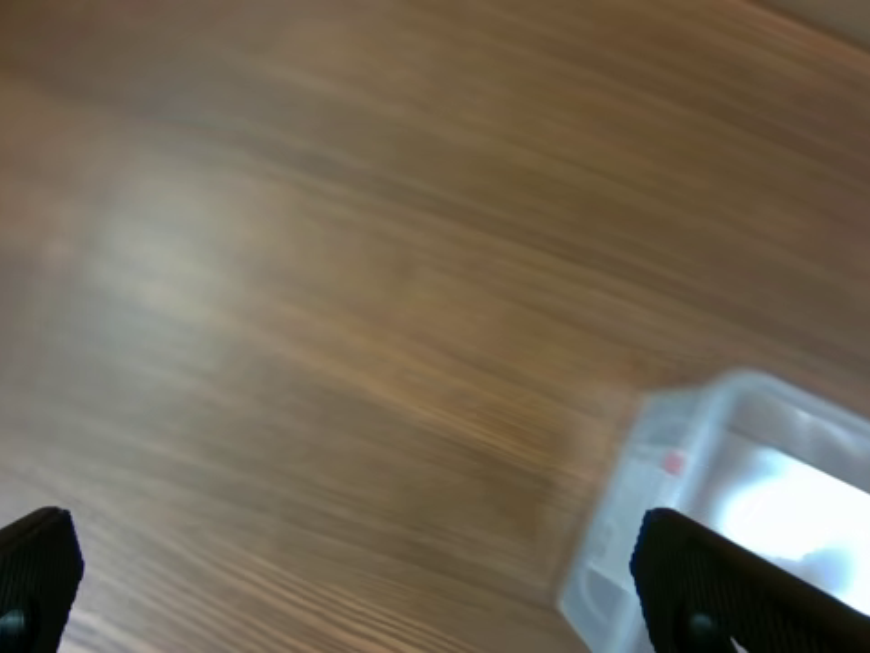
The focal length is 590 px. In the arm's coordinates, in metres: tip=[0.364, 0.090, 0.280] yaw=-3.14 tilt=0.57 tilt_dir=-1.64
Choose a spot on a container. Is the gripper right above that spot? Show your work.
Container: at (782, 470)
Where the gripper would land: (338, 430)
Gap right in the picture: about 0.306 m
Gap up in the picture: about -0.026 m
Picture right, in the arm's axes = (cos(yaw), sin(yaw)) = (cos(-3.14), sin(-3.14)) = (-1.000, -0.002)
Picture up, in the arm's axes = (-sin(yaw), cos(yaw)) = (0.002, -1.000)
Move = gap right * picture right + gap up * picture up = 0.306 * (-1.000, -0.002) + (-0.026) * (0.002, -1.000) = (-0.306, 0.025) m
New position = tip + move = (0.364, 0.090) + (-0.306, 0.025) = (0.058, 0.115) m
Length of the move = sqrt((-0.306)^2 + 0.025^2) = 0.307 m
Lined up (within 0.02 m)? 0.307 >= 0.02, so no
